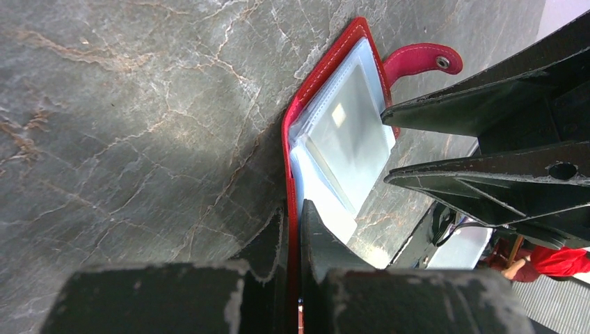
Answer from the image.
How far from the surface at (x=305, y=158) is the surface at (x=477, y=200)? 4.7 inches
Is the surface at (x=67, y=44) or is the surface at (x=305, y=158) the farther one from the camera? the surface at (x=305, y=158)
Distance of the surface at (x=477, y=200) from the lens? 7.3 inches
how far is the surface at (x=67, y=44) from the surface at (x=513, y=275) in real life 155.3 inches
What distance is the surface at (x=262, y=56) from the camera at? 4.9 inches
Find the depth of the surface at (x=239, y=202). 5.6 inches
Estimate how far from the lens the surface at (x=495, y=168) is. 5.8 inches
